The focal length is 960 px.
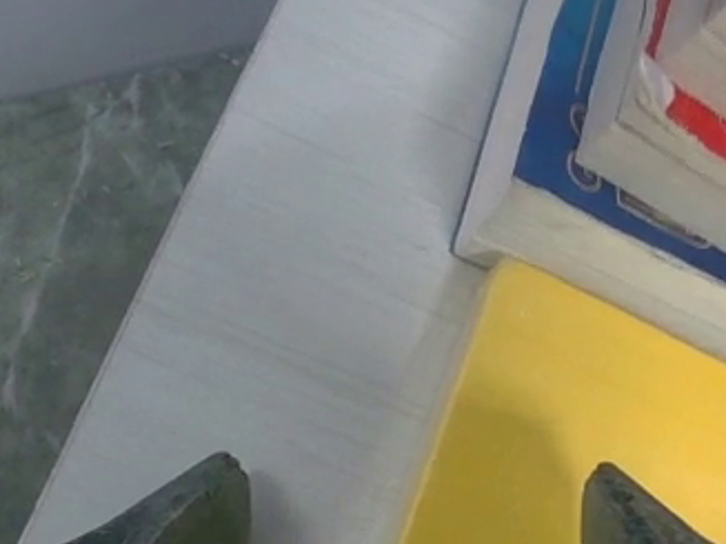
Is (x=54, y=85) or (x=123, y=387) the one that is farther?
(x=54, y=85)

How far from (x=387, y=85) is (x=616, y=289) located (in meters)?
0.061

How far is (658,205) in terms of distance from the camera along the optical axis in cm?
16.1

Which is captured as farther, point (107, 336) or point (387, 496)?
point (107, 336)

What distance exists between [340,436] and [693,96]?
8.0 cm

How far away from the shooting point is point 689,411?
6.60 inches

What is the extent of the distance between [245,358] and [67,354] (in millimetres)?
366

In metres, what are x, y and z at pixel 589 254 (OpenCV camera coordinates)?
(0.040, -0.003, 0.166)

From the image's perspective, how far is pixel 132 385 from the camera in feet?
0.520

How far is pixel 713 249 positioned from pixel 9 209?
43.9 centimetres

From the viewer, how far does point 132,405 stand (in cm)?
15.7

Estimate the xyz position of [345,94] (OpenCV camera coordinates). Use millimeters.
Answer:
(-3, -34, 190)

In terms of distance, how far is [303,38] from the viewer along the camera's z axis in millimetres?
193

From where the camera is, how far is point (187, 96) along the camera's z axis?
58.2cm

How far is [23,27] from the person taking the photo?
50.9 cm

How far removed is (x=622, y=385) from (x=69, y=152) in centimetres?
44.3

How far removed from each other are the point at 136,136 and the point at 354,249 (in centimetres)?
41.1

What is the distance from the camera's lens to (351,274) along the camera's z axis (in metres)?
0.176

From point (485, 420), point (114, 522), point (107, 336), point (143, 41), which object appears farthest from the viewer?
point (143, 41)

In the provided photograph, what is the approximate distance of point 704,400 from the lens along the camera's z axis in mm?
169

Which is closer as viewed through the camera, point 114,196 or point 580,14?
point 580,14

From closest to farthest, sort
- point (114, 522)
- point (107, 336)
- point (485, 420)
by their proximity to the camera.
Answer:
1. point (114, 522)
2. point (485, 420)
3. point (107, 336)

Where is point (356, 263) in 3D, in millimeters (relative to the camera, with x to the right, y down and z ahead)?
(-1, -1, 177)
